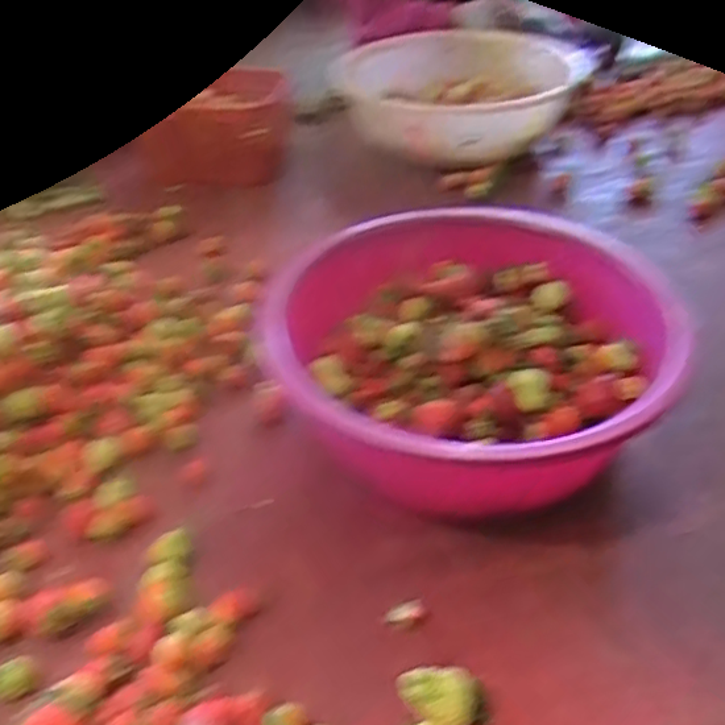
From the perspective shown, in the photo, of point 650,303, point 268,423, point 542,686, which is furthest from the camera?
point 268,423

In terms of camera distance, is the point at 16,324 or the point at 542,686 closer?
the point at 542,686

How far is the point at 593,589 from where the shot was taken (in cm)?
53.1

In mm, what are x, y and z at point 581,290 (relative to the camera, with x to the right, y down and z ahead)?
(196, -64, 669)

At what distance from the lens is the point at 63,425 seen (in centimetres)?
63.8

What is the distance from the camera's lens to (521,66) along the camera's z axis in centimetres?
110.4

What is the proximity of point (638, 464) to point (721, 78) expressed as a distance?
0.875 meters

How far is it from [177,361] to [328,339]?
0.521 ft

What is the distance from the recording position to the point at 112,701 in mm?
467

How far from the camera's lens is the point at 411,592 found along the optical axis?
1.724 feet

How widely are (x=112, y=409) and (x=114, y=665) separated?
0.769ft

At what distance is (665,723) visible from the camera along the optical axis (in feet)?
1.524

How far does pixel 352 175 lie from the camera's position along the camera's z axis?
3.372ft

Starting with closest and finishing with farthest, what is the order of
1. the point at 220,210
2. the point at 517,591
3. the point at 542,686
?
the point at 542,686 < the point at 517,591 < the point at 220,210

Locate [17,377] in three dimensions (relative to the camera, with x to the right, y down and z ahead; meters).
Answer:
(-0.291, 0.013, 0.634)

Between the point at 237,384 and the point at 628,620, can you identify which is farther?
the point at 237,384

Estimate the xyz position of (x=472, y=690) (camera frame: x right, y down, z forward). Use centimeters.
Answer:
(6.7, 19.9, 45.7)

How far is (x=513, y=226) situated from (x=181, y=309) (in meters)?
0.348

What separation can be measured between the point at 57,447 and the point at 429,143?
0.613 metres

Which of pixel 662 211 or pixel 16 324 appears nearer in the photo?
pixel 16 324

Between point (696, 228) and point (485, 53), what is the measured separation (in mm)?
439

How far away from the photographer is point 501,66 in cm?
113.2

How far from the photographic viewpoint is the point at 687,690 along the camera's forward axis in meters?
0.481
